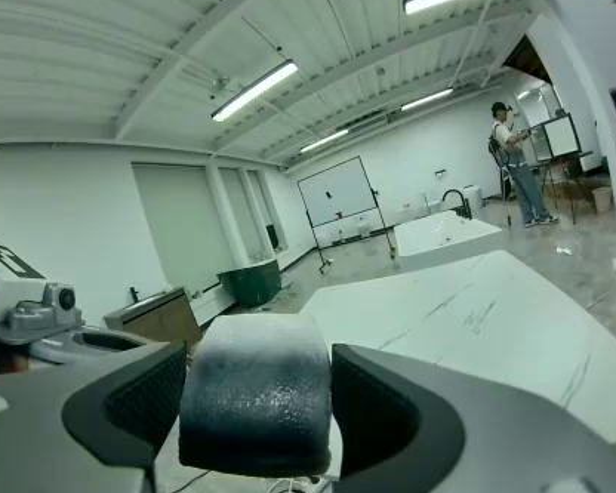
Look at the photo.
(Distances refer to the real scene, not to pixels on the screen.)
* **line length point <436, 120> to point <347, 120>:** 2.08 m
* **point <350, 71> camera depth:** 2.68 m
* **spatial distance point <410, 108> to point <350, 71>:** 2.54 m
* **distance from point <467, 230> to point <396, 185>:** 3.61 m
